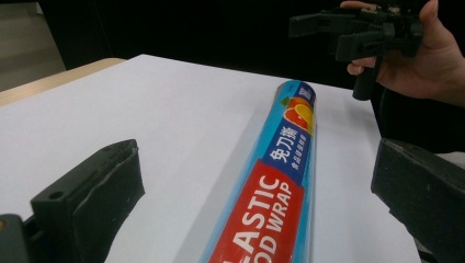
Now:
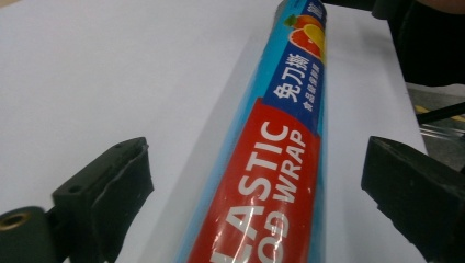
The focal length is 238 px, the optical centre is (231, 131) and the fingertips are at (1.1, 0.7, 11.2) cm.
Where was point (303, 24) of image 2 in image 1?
[294, 104]
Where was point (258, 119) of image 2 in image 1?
[257, 174]
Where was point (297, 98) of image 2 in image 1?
[287, 159]
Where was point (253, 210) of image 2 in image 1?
[252, 234]
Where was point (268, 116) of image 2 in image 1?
[264, 172]
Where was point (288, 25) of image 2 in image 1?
[283, 105]
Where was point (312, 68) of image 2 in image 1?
[299, 138]
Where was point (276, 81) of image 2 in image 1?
[272, 147]
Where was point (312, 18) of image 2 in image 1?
[301, 99]
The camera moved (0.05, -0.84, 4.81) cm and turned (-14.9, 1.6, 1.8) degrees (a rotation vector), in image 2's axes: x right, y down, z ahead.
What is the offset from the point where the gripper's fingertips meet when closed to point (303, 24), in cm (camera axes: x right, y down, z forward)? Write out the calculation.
In image 1: (294, 104)
Lens distortion: small
Without the rotation = (294, 104) rotated by (14.9, -1.6, -1.8) degrees = (289, 36)
Parallax in x = 289 - 303 = -14 px
Pixels from centre = 289 - 231 = 58 px
Depth = (focal length * move right - pixels from centre * move ahead) / parallax = (238 * 0.05 - 58 * 4.81) / (-14) = (11.9 - 278.98) / (-14) = -267.08 / (-14) = 19.1 cm
Right of the camera = (x - centre x) * depth / focal length = (303 - 231) * 19.1 / 238 = 5.8 cm
Down from the camera = (y - centre y) * depth / focal length = (24 - 131) * 19.1 / 238 = -8.6 cm
From the fingertips = (right, down, depth) - fingertips = (5.8, -8.6, 19.1) - (1.1, 0.7, 11.2) = (4.7, -9.3, 7.9) cm
Would the fingertips close on that exact spot? no
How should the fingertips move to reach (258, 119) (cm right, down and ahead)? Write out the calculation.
In image 1: (257, 174)
Lens distortion: small
Without the rotation = (257, 174) rotated by (14.9, -1.6, -1.8) degrees = (250, 111)
Parallax in x = 250 - 258 = -8 px, too small to triangulate
Estimated depth ≈ 11.8 cm
Right of the camera = (x - centre x) * depth / focal length = (258 - 231) * 11.8 / 238 = 1.3 cm
Down from the camera = (y - centre y) * depth / focal length = (119 - 131) * 11.8 / 238 = -0.6 cm
From the fingertips = (right, down, depth) - fingertips = (1.3, -0.6, 11.8) - (1.1, 0.7, 11.2) = (0.2, -1.3, 0.6) cm
Would the fingertips close on that exact spot? maybe
